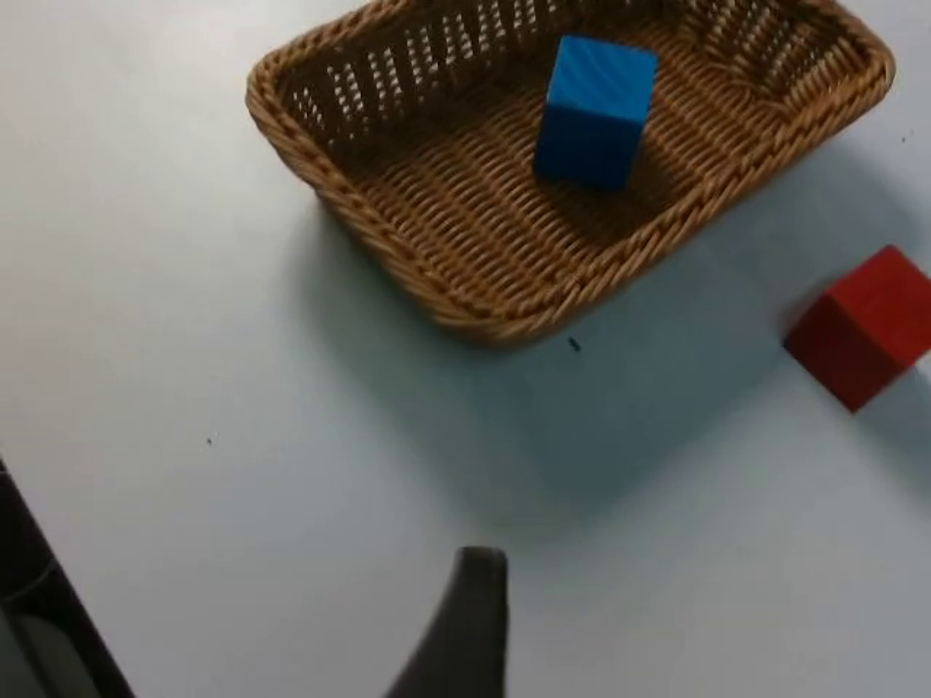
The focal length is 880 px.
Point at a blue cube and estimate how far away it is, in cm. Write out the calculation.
Pixel: (595, 90)
Opposite edges: (546, 103), (645, 124)
Size in pixels = √((645 − 546)² + (124 − 103)²) = 101 px
True size ≈ 4.9 cm
Distance from the camera = focal length × true size / size in pixels = 880 × 4.9 / 101 = 42.7 cm
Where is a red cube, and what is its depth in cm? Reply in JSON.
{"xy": [866, 348], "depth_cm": 40.6}
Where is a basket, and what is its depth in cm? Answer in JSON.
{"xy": [424, 278], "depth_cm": 37.3}
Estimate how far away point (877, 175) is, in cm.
51.6
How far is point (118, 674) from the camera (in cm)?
36.1
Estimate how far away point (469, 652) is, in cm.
8.7
